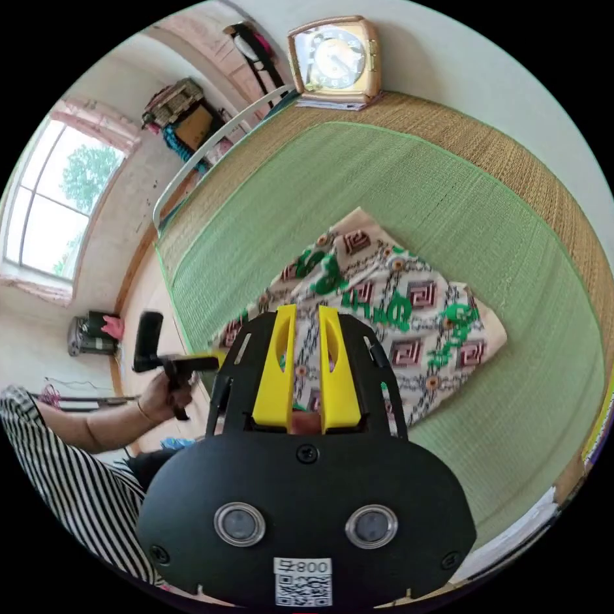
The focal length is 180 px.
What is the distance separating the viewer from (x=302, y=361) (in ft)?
0.817

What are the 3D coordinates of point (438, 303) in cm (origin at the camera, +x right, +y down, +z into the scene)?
(17.0, -0.6, 20.2)

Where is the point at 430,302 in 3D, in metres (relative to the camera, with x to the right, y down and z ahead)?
(0.160, -0.007, 0.206)

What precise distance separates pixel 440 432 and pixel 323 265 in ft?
0.944

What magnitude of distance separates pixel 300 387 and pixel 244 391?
195mm

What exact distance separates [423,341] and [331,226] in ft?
0.691

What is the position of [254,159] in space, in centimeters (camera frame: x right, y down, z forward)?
(-14.6, -40.8, 40.3)

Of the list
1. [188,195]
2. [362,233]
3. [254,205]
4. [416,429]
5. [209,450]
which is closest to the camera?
[209,450]

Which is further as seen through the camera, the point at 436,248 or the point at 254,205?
the point at 254,205

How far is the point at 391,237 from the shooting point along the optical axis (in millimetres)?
238

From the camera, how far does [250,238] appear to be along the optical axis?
1.113ft

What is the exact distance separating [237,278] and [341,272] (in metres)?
0.197

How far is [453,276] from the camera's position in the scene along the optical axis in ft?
0.653

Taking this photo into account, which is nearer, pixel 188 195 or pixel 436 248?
pixel 436 248

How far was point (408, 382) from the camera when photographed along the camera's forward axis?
20.1cm

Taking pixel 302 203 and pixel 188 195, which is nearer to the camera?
pixel 302 203

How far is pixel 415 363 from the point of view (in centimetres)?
20.3

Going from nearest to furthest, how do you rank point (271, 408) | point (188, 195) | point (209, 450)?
point (209, 450) < point (271, 408) < point (188, 195)

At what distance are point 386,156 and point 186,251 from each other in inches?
20.48

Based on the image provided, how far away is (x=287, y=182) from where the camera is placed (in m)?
0.334

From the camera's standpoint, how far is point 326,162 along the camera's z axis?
30.7 centimetres

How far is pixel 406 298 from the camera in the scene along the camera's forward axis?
0.219 m

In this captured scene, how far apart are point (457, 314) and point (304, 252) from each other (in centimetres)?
23.5
